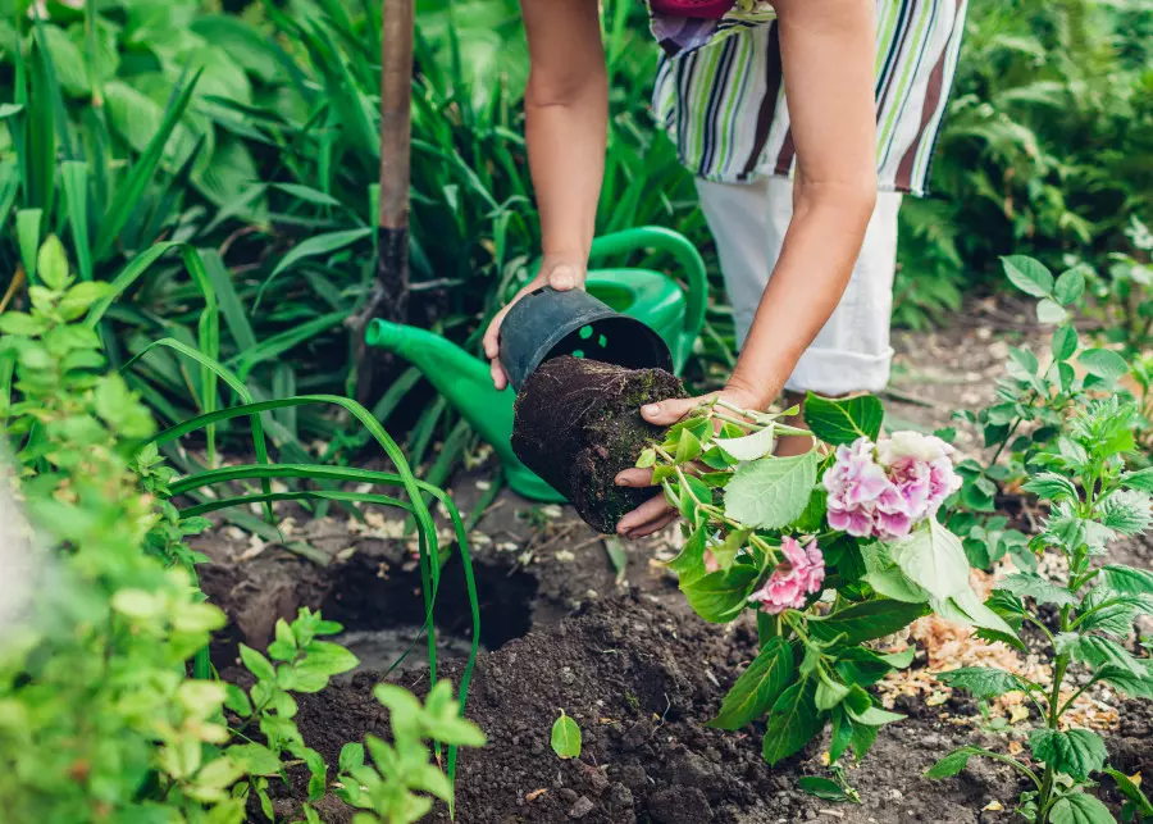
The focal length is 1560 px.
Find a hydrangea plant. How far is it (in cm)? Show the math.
Pixel: (815, 556)
Endpoints: (776, 415), (866, 751)
Span in pixels = √((866 − 776)² + (751 − 415)²) = 348 px
Real span ≈ 28.0 cm
Distance = focal length × real span ÷ span in pixels = 1560 × 28.0 ÷ 348 = 125.5 cm
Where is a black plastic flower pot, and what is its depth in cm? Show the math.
Pixel: (575, 335)
Endpoints: (501, 328), (664, 341)
Span in pixels = √((664 − 501)² + (341 − 328)²) = 164 px
Real span ≈ 15.8 cm
Distance = focal length × real span ÷ span in pixels = 1560 × 15.8 ÷ 164 = 150.3 cm
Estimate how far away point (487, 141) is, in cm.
216.8
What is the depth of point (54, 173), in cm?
195.9
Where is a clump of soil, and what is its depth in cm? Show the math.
Pixel: (588, 431)
Endpoints: (589, 360), (589, 524)
Span in pixels = 524 − 360 = 164 px
Real span ≈ 14.5 cm
Distance = focal length × real span ÷ span in pixels = 1560 × 14.5 ÷ 164 = 137.9 cm
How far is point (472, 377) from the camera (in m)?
1.709
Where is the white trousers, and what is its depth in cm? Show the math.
Pixel: (858, 308)
Endpoints: (700, 180), (887, 382)
Span in pixels = √((887 − 700)² + (382 − 180)²) = 275 px
Real span ≈ 31.4 cm
Distance = focal length × real span ÷ span in pixels = 1560 × 31.4 ÷ 275 = 178.1 cm
